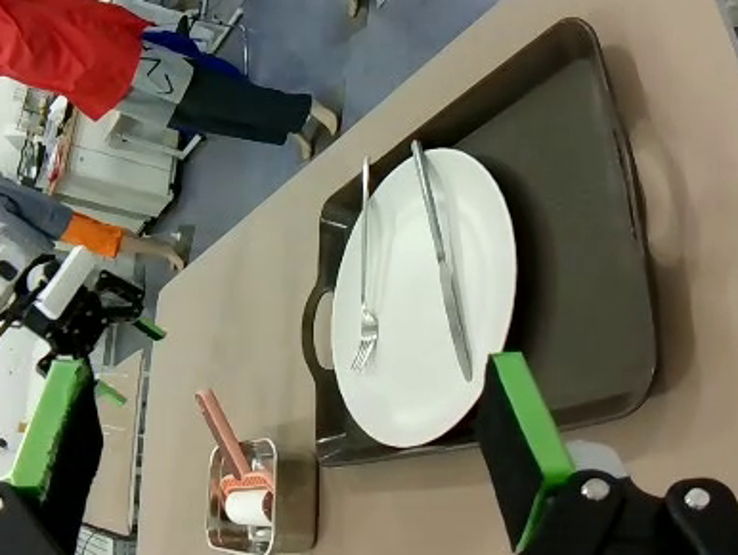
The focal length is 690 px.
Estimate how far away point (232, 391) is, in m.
0.936
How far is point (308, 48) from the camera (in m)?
3.129
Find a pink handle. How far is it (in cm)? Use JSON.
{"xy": [209, 404], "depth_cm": 73.9}
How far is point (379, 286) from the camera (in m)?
0.646
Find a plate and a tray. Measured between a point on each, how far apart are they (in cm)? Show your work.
Plate: at (412, 395), depth ≈ 56.1 cm
Tray: at (540, 121), depth ≈ 52.2 cm
Offset across the image ≈ 24.5 cm
Depth offset = 56.1 - 52.2 = 3.9 cm
Total distance = √(offset across the image² + depth offset²) = √(24.5² + 3.9²) = 24.8 cm
